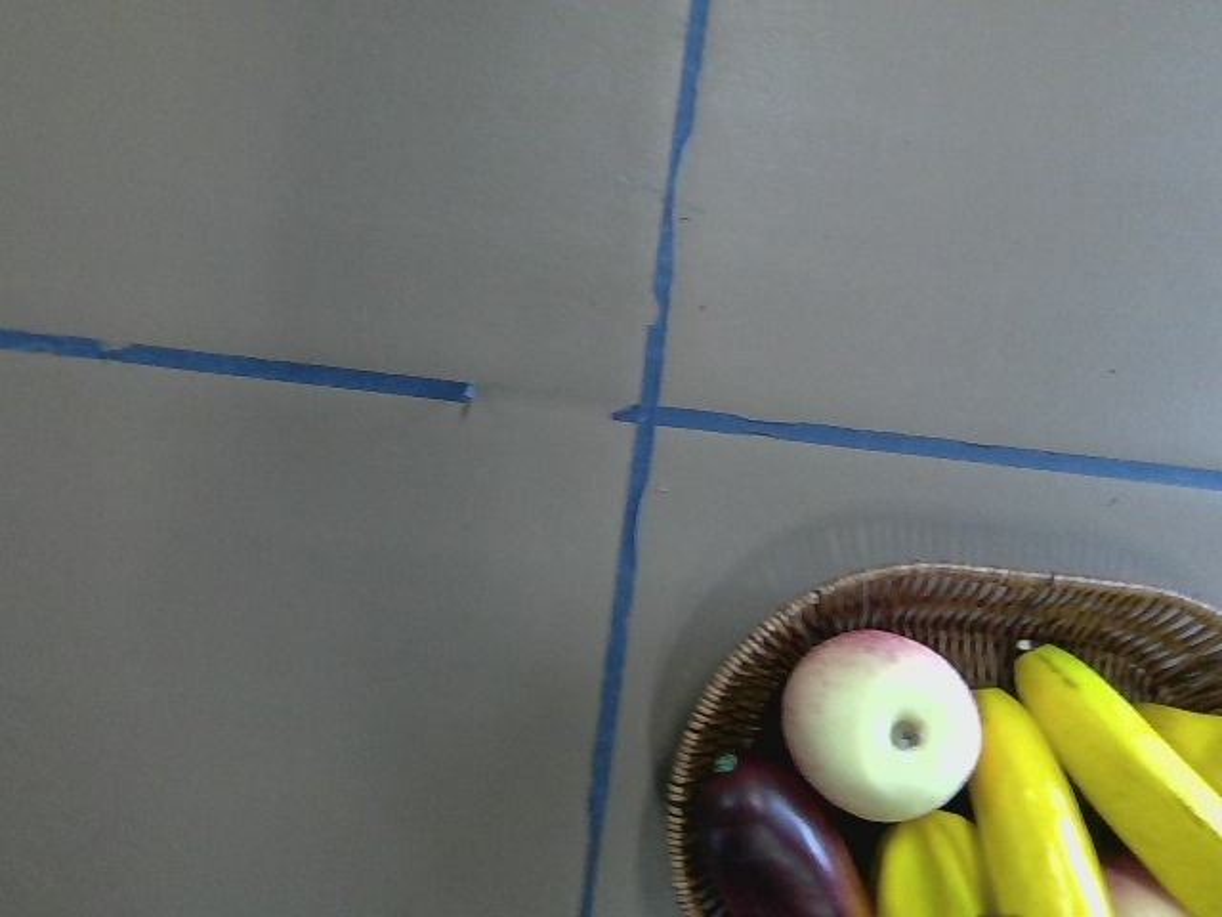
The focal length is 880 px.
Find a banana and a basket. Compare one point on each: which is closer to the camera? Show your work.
Banana: pixel (1138, 784), depth ≈ 36.6 cm
Basket: pixel (1152, 640), depth ≈ 42.3 cm
Depths: 36.6 < 42.3
Answer: banana
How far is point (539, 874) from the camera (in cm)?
42.8
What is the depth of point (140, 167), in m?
0.437
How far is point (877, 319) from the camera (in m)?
0.450
